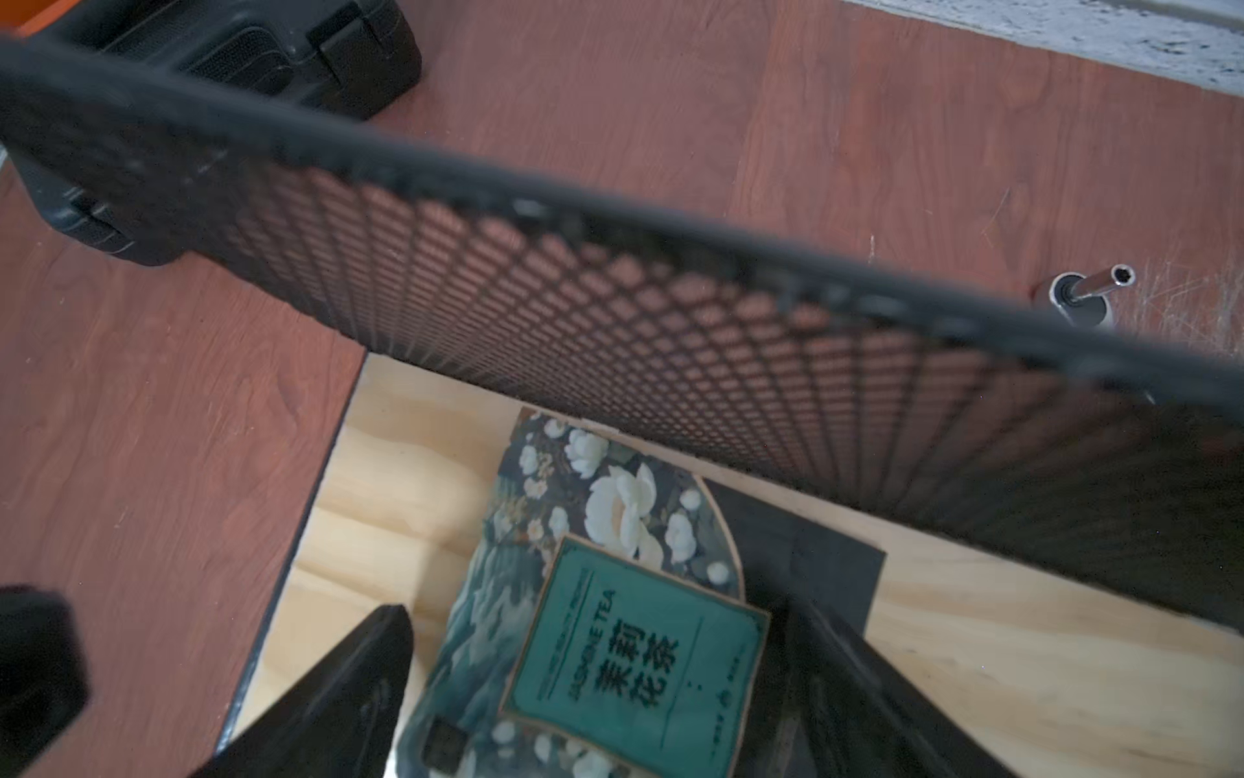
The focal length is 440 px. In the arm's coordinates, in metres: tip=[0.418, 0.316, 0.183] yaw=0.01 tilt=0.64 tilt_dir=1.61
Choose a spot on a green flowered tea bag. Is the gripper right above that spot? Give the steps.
Green flowered tea bag: at (633, 661)
Where the gripper would land: (609, 633)
Error right in the picture ≈ 0.005 m
Error up in the picture ≈ -0.004 m
Picture right, in the arm's axes = (cos(yaw), sin(yaw)) = (cos(0.01), sin(0.01)) = (1.000, 0.010)
Picture up, in the arm's axes = (-sin(yaw), cos(yaw)) = (-0.010, 1.000)
Move = error right × picture right + error up × picture up = 0.005 × (1.000, 0.010) + (-0.004) × (-0.010, 1.000) = (0.005, -0.004) m
New position = tip + move = (0.418, 0.316) + (0.005, -0.004) = (0.423, 0.312) m
Length of the move = √(0.005² + (-0.004)²) = 0.006 m
Lined up (within 0.02 m)? 0.006 < 0.02, so yes
